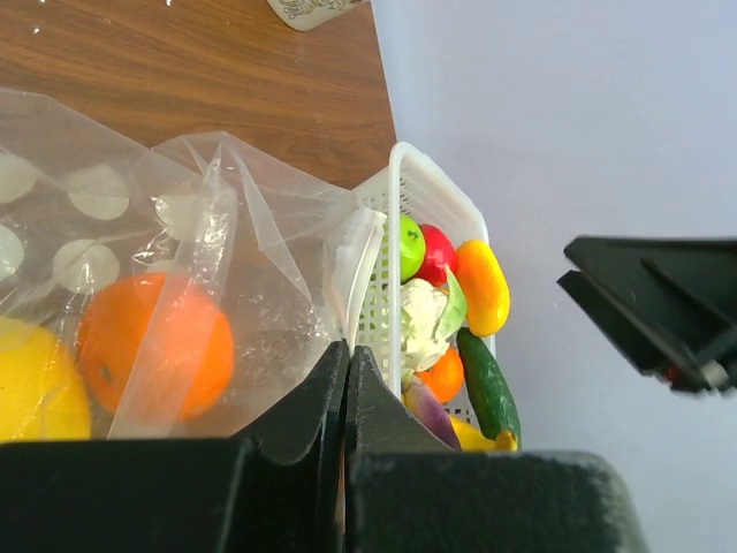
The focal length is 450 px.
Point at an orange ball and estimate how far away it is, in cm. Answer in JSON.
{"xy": [188, 354], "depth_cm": 21.9}
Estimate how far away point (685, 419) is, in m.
0.57
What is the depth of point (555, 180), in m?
0.60
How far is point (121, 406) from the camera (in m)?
0.20
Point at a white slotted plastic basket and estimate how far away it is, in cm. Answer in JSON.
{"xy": [412, 187], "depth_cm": 46.5}
